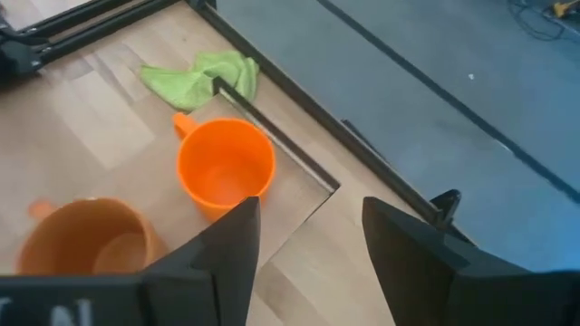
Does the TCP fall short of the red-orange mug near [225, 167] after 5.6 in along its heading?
yes
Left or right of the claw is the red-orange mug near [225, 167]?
left
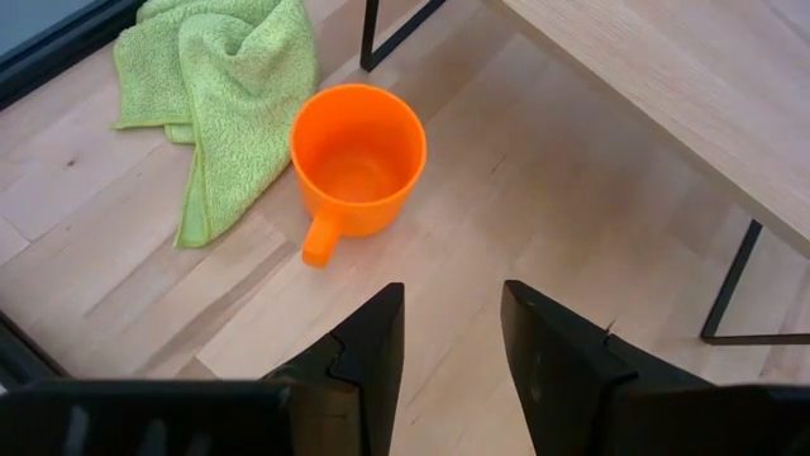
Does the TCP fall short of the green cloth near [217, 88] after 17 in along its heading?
no
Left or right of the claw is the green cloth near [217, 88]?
left
